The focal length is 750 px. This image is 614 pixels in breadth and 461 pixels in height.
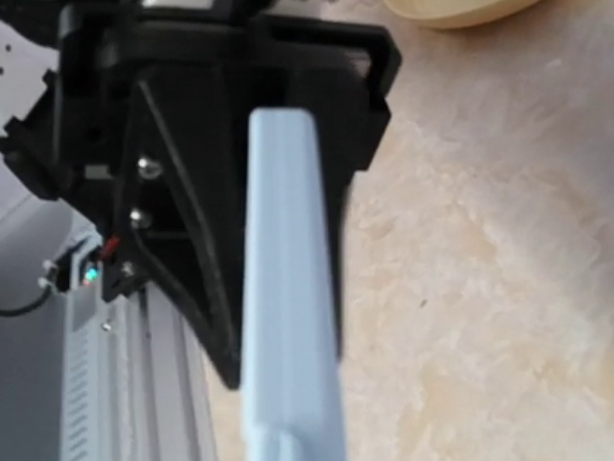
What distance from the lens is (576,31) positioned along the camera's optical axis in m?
0.43

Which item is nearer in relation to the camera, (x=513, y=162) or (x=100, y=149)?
(x=100, y=149)

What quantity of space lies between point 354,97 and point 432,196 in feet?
0.79

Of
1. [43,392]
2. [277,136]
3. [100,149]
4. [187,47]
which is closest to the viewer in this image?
[277,136]

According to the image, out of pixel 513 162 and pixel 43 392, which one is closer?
pixel 513 162

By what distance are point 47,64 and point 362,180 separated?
0.25m

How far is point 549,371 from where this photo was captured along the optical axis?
1.042 feet

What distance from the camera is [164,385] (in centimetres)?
48.0

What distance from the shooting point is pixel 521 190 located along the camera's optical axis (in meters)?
0.39

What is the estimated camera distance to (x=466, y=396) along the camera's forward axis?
338mm

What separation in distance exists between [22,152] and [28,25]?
0.26 meters

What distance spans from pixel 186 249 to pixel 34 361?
0.46 metres

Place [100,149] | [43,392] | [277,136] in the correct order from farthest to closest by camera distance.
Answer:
[43,392] → [100,149] → [277,136]

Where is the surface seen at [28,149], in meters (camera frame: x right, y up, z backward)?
(-0.207, 0.059, -0.535)

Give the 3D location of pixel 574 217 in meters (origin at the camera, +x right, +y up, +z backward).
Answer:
(0.132, 0.006, -0.358)

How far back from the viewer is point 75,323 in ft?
1.98

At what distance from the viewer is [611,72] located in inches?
15.57

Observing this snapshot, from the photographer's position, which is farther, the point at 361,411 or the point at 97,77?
the point at 361,411

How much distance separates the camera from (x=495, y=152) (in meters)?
0.42

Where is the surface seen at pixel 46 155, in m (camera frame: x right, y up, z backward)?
(-0.195, 0.055, -0.541)

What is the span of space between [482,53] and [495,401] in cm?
24.8

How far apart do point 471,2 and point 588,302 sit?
27.2 centimetres

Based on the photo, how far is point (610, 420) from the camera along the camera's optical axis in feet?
0.94
